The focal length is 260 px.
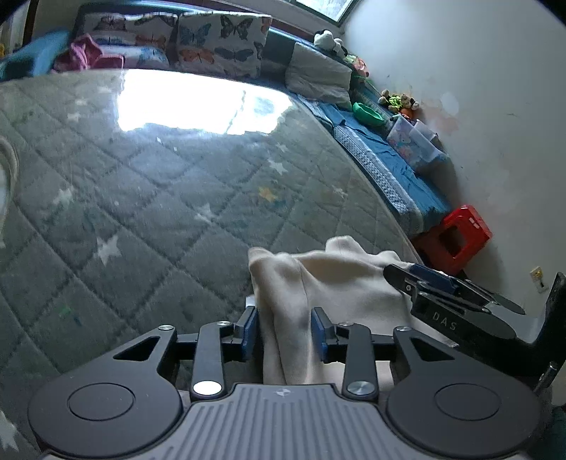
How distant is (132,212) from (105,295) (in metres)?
0.075

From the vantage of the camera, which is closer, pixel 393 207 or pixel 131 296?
pixel 131 296

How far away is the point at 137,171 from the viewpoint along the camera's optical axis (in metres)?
0.213

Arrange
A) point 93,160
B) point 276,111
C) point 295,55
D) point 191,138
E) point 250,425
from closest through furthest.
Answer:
1. point 250,425
2. point 93,160
3. point 191,138
4. point 276,111
5. point 295,55

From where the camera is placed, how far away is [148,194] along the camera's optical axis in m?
0.204

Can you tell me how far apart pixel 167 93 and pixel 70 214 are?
0.902ft

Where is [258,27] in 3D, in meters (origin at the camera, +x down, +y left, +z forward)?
(-1.485, 0.189, 1.297)

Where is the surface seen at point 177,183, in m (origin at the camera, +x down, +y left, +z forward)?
(-0.060, 0.102, 0.227)

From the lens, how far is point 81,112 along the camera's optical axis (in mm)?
224

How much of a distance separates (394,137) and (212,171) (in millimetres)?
1914

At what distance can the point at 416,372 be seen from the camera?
0.063 m

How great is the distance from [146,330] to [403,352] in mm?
145

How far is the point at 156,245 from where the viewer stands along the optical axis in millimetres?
182

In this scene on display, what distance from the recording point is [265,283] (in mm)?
169

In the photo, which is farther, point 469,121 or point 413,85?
point 413,85

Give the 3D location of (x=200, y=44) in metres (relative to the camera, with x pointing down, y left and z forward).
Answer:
(-1.277, 0.541, 1.214)

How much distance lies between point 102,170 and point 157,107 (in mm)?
157

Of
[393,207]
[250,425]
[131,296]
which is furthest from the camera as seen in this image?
[393,207]

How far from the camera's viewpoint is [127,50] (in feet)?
3.010

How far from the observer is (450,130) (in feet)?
5.322

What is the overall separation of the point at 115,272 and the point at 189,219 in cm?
7.8

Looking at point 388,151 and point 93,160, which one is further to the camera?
point 388,151

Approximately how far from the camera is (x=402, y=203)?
4.318ft
